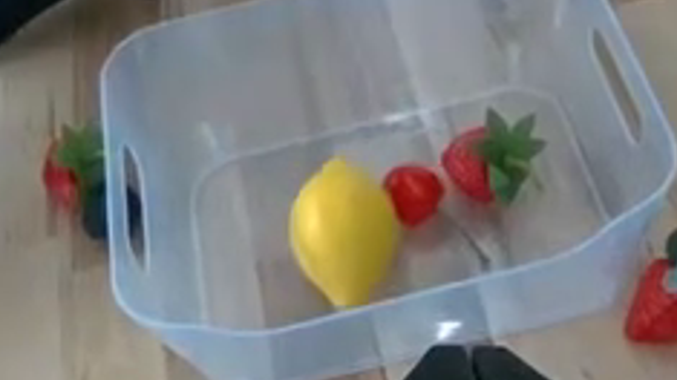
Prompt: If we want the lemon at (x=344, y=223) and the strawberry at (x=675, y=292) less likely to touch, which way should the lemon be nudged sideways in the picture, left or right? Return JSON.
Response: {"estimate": "left"}

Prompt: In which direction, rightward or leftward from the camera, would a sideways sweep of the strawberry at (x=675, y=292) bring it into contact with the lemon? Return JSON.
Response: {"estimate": "leftward"}

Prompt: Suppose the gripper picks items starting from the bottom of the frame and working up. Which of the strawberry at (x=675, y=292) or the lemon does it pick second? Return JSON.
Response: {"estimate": "the lemon"}

